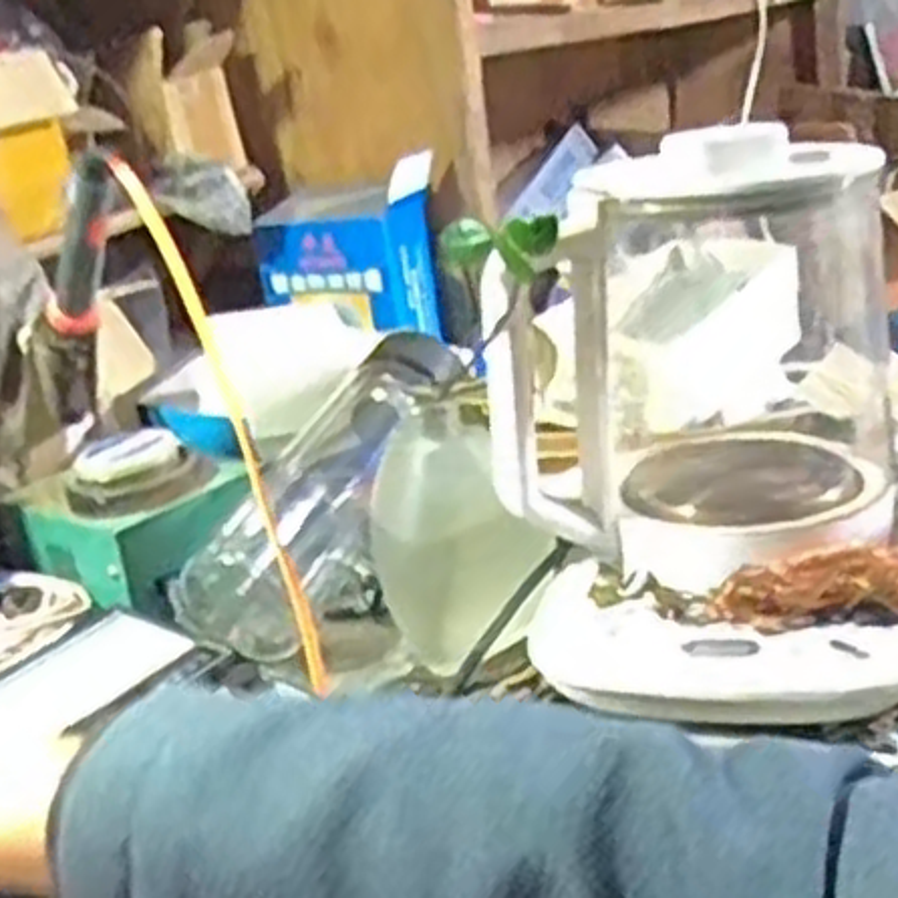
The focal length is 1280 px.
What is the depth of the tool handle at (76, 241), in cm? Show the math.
Opposite edges: (98, 147), (67, 333)
Physical size ≈ 8.9 cm
Size in pixels = √((98 − 67)² + (333 − 147)²) = 189 px
Depth = focal length × physical size / size in pixels = 1280 × 8.9 / 189 = 60.3 cm
